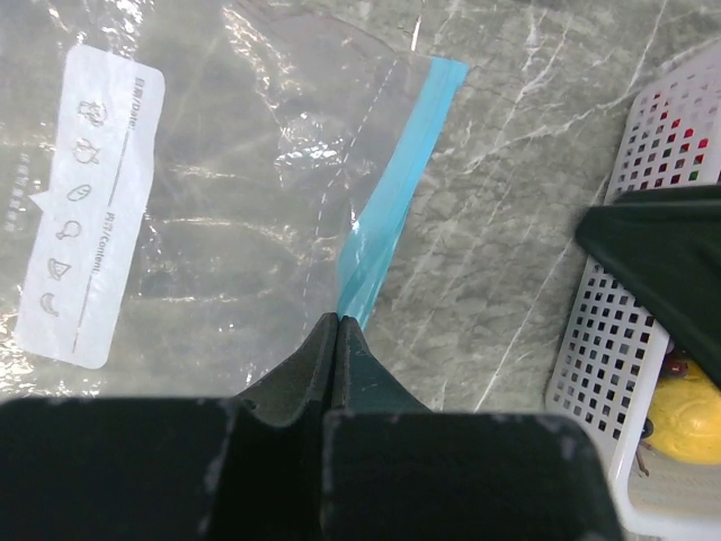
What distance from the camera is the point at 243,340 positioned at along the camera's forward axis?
0.277 meters

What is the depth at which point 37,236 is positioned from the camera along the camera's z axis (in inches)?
9.17

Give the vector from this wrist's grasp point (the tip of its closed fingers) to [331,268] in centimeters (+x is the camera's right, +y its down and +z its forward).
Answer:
(-1.2, -2.1, 14.1)

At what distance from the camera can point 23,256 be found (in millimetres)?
232

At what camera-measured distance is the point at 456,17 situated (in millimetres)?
300

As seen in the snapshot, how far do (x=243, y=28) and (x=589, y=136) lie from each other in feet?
0.892

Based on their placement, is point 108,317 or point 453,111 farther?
point 453,111

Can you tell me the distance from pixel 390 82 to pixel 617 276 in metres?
0.204

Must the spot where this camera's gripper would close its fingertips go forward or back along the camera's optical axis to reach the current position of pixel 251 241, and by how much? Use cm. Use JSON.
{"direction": "forward", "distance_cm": 12.2}

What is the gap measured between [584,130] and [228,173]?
27.6cm

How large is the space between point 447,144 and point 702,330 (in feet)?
0.695

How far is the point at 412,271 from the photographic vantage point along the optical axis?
0.311m

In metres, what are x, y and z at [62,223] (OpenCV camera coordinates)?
(-0.160, -0.027, 0.236)

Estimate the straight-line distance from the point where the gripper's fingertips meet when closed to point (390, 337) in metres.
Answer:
0.166

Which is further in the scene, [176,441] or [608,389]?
[608,389]

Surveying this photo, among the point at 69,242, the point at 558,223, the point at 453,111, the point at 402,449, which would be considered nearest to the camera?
the point at 402,449

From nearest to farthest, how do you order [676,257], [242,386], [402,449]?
[402,449] < [676,257] < [242,386]

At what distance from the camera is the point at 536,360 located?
1.176ft

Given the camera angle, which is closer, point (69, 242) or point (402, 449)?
point (402, 449)

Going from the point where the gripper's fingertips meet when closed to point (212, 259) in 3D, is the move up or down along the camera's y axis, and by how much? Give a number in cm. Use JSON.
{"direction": "up", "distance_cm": 2.6}

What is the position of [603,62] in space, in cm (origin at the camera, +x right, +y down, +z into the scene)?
(19.5, -16.8, 34.7)

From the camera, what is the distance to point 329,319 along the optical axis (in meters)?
0.139

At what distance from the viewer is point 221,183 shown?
0.261 meters

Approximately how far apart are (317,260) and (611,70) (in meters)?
0.284

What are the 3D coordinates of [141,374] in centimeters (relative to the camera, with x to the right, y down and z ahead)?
(-12.8, 6.0, 25.9)

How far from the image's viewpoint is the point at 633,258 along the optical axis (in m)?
0.139

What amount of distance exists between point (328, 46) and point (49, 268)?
207 mm
